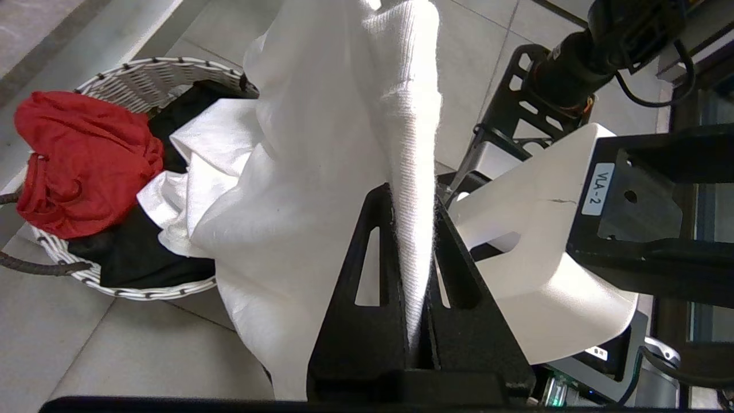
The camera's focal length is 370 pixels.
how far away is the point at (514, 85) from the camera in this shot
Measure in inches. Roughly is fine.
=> Close to 23 in.
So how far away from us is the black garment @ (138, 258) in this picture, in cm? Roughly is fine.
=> Around 50 cm.
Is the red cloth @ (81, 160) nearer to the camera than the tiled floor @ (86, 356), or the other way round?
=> That's the red cloth.
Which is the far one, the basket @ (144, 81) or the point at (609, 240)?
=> The basket @ (144, 81) is the farther one.
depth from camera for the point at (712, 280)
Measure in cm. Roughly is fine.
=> I'd say 17 cm.
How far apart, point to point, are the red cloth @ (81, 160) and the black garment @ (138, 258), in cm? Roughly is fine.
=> approx 15 cm
